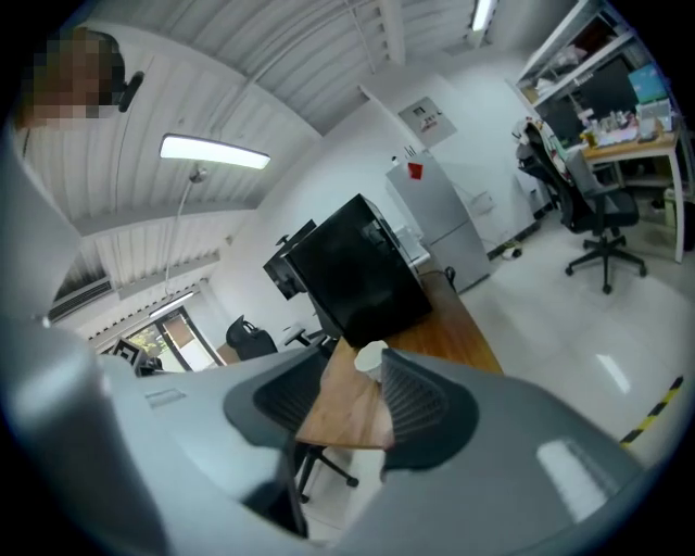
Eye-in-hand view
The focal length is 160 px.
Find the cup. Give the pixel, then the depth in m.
x=371, y=358, 0.45 meters
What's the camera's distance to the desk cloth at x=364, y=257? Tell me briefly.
I don't see any desk cloth in this image.
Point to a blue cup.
I can't tell, because I don't see any blue cup.
